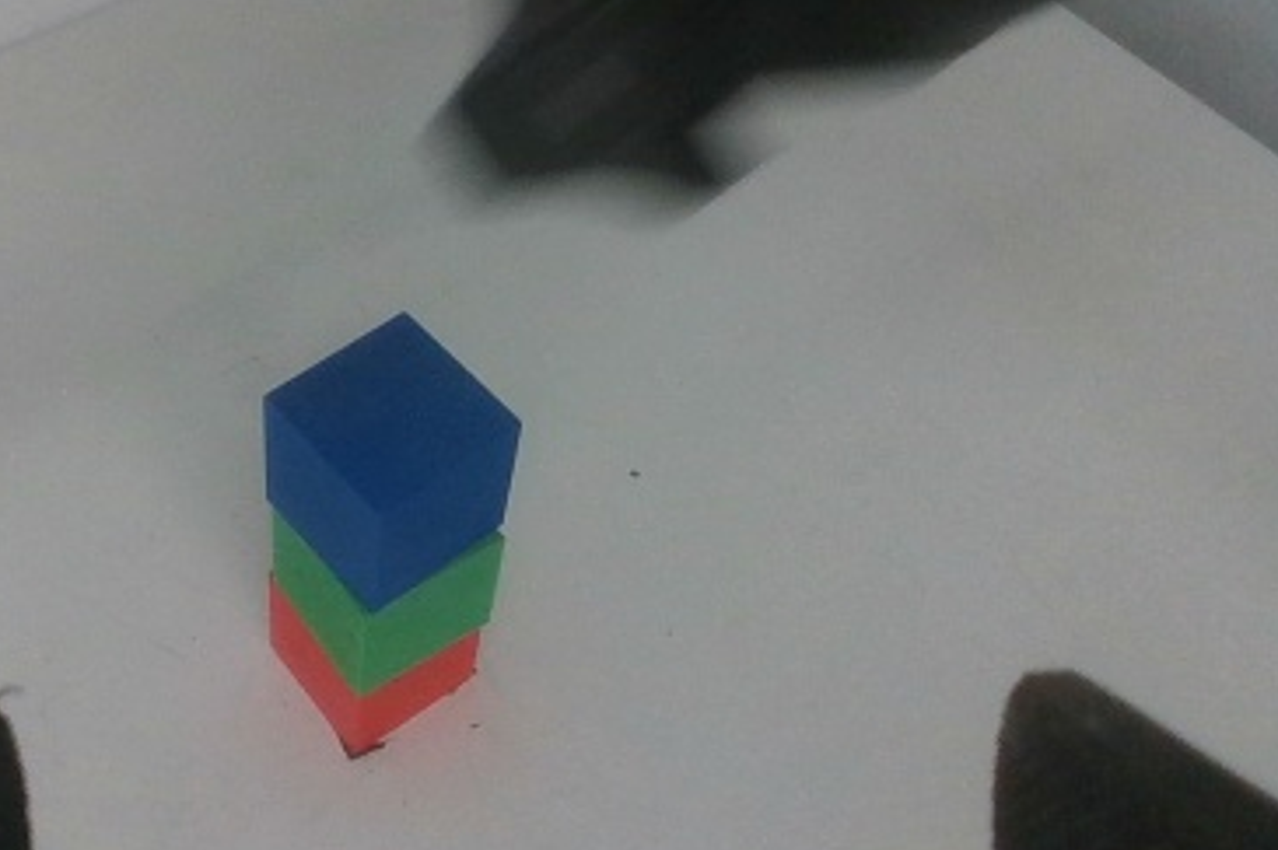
what is distance of the blue cube at pixel (x=393, y=438) to the camera
(in cm) Digits only. 42.3
need width of the blue cube at pixel (x=393, y=438)
(in cm) Digits only. 6.9
